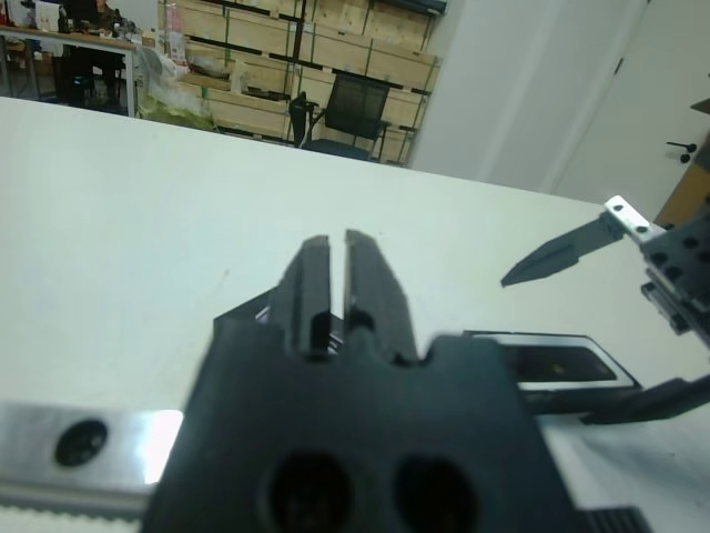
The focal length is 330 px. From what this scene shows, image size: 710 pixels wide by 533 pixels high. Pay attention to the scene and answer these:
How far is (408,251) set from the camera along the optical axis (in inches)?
14.39

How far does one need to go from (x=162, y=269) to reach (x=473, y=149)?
311.8 cm

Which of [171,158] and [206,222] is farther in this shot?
[171,158]

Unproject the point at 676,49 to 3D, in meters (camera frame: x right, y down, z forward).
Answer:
(2.144, -1.393, 1.936)

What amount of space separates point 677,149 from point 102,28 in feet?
13.724

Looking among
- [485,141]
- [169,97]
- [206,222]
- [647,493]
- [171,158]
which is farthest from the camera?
[485,141]

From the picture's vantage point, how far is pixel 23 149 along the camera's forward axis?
389 millimetres

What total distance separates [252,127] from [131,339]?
9.703 ft

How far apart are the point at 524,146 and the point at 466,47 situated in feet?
3.063

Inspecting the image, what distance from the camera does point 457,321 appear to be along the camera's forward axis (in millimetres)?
271

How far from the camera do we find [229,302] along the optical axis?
23.4cm

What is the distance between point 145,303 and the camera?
21.7 centimetres

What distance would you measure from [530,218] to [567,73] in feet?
9.109

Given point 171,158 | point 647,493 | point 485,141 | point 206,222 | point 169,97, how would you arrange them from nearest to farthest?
point 647,493 → point 206,222 → point 171,158 → point 169,97 → point 485,141

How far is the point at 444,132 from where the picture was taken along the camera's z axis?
2.851 meters

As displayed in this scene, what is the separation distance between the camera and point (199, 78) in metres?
2.601

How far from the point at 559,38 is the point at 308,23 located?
1.918 meters

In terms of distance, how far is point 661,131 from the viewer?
79.01 inches

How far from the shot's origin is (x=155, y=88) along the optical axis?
7.325ft

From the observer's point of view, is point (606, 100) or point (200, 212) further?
point (606, 100)

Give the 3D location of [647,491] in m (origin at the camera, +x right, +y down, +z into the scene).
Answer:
(0.168, 0.121, 0.169)

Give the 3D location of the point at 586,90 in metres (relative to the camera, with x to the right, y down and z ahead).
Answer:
(1.939, -1.395, 2.517)

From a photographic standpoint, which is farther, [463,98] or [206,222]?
[463,98]
